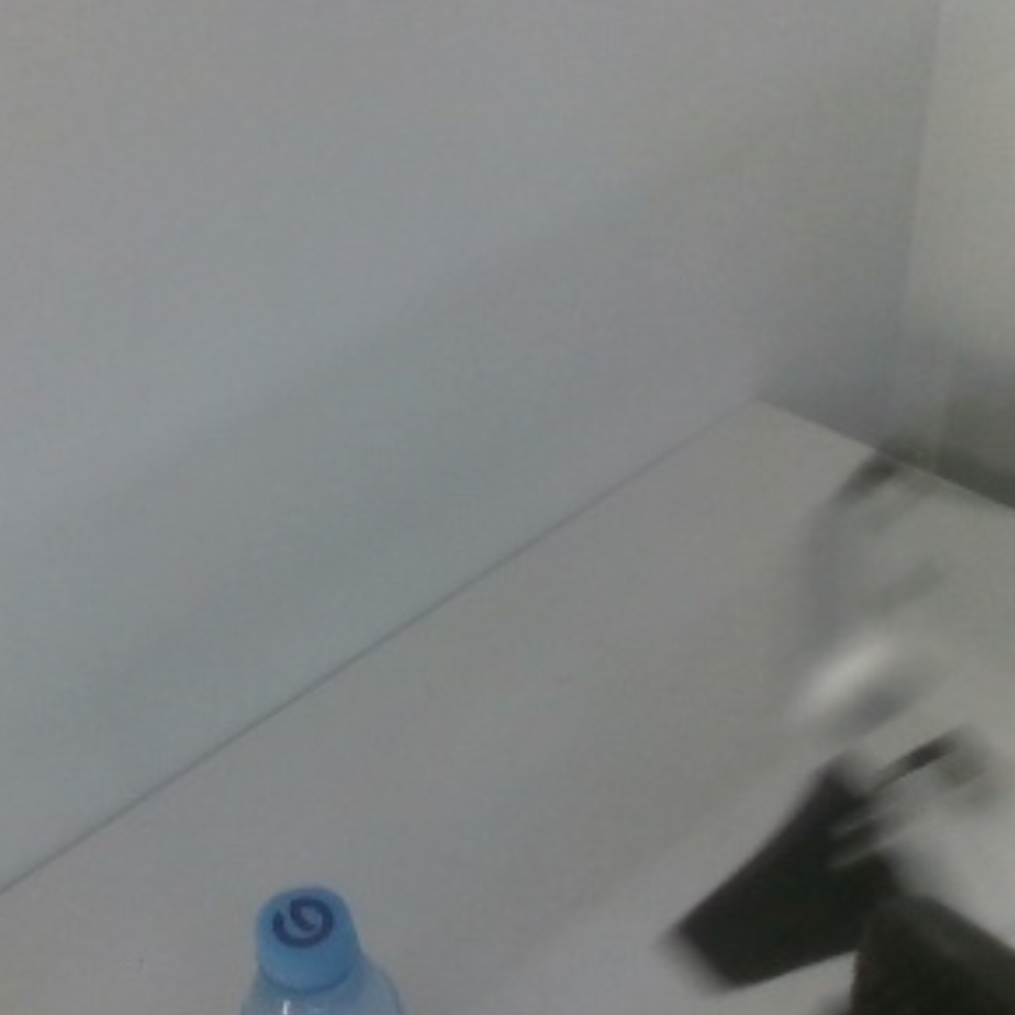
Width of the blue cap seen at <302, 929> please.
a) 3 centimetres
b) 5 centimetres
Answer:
a
